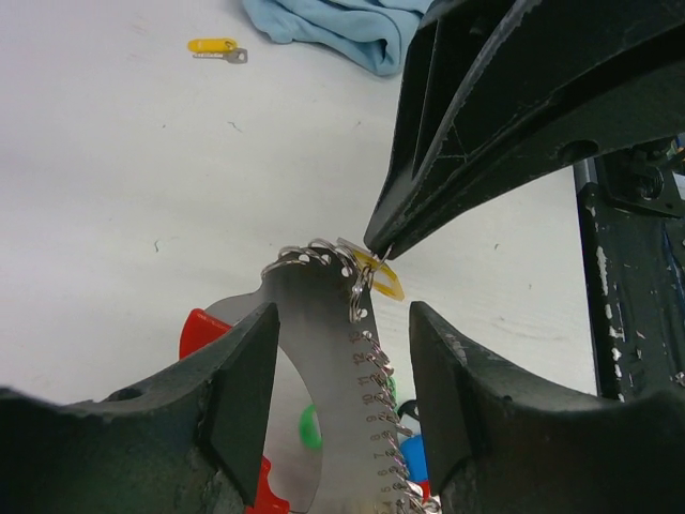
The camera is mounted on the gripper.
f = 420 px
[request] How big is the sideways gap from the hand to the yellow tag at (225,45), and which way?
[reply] It comes to 121 mm to the left.
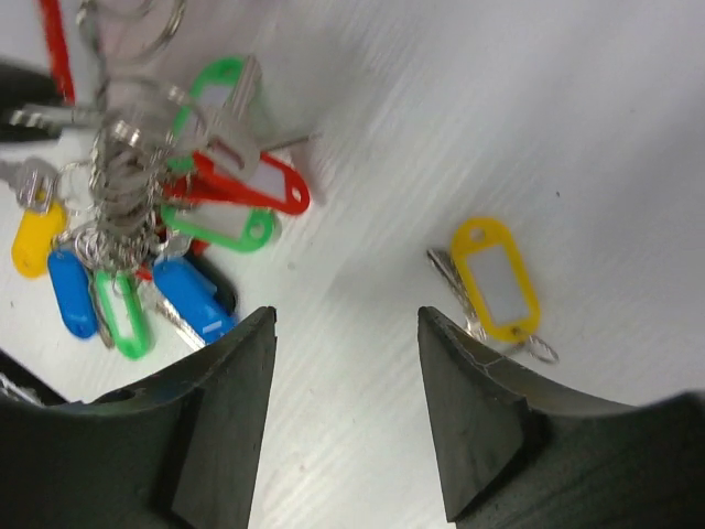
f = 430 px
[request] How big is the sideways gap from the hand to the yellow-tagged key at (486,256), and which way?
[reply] It comes to 51 mm to the right.
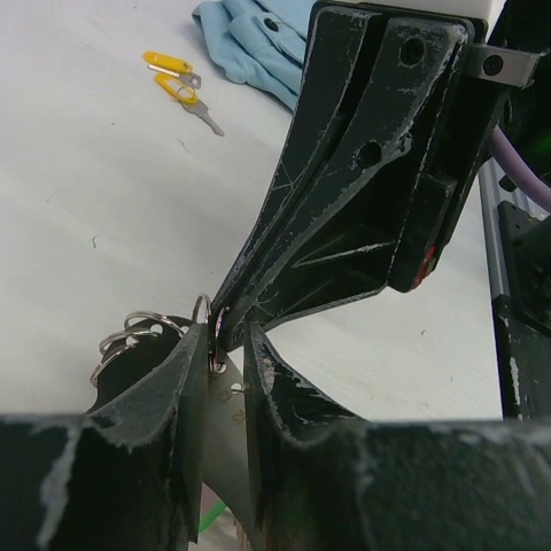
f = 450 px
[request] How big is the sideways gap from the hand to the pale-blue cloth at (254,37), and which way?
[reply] It comes to 29 mm to the right.
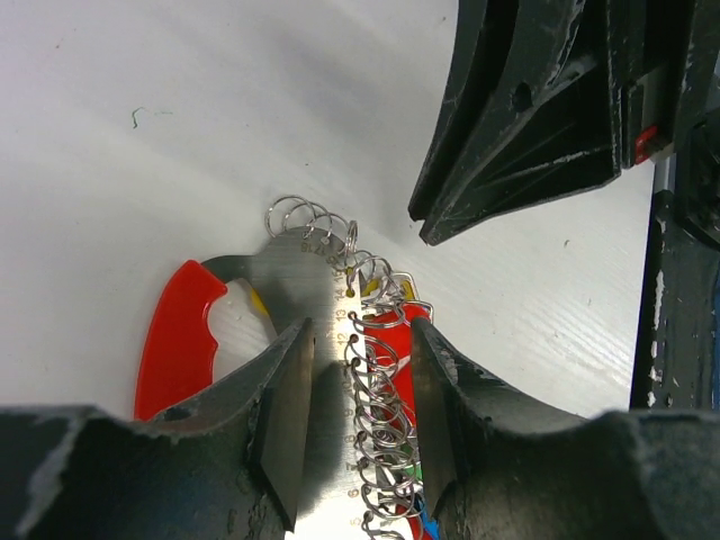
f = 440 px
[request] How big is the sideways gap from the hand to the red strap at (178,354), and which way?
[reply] It comes to 68 mm to the left.
